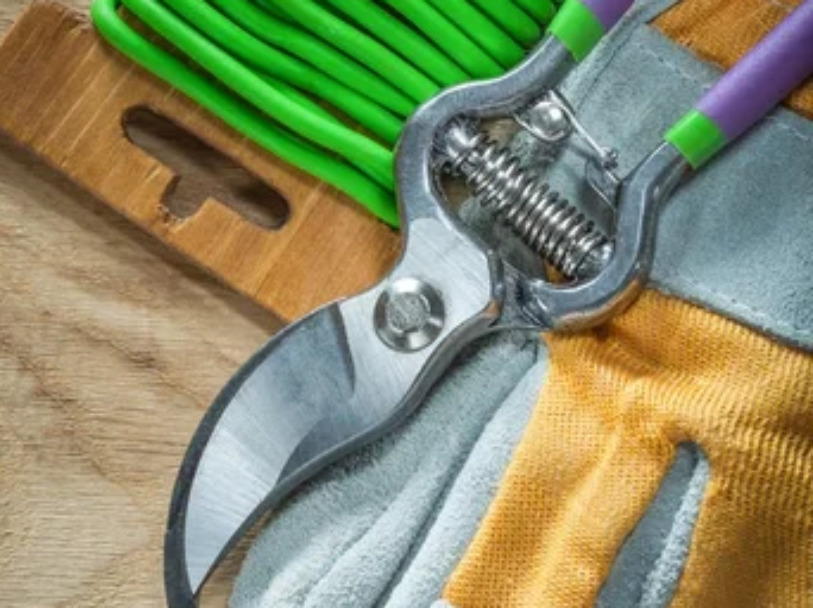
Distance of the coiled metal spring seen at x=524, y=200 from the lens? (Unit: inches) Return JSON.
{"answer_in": 15.8}
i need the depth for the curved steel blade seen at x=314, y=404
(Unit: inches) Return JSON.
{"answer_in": 15.9}
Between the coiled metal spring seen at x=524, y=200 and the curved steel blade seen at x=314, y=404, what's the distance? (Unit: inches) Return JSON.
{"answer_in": 2.0}
